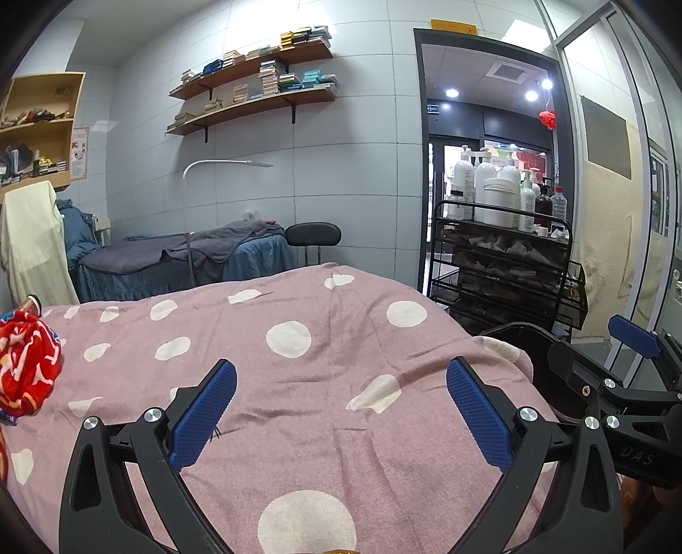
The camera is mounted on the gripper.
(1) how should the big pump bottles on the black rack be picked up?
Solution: keep upright, grip the body, avoid the pump
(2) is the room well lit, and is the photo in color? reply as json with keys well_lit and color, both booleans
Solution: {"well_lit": true, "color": true}
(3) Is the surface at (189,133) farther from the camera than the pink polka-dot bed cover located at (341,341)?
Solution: yes
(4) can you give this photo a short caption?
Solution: gripper over a polka-dot bed cover
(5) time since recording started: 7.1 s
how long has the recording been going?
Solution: 7.1 s
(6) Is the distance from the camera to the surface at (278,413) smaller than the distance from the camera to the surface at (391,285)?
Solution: yes
